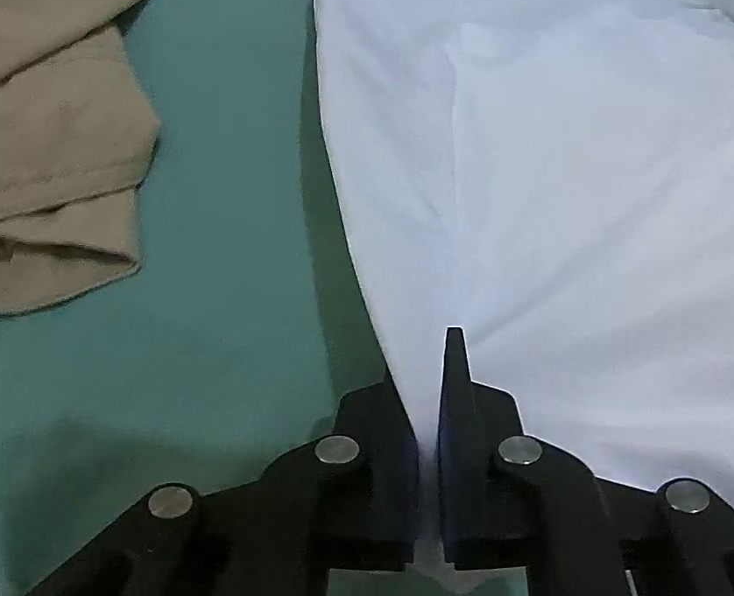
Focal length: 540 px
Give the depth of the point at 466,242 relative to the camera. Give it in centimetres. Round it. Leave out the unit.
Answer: 13
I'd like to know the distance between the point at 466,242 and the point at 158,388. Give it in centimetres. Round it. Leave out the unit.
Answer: 8
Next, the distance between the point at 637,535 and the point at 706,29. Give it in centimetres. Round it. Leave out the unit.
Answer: 21
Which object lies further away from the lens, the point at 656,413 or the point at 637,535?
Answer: point at 656,413
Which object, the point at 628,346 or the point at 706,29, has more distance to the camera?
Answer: point at 706,29
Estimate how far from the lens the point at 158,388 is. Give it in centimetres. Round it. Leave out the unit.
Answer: 12
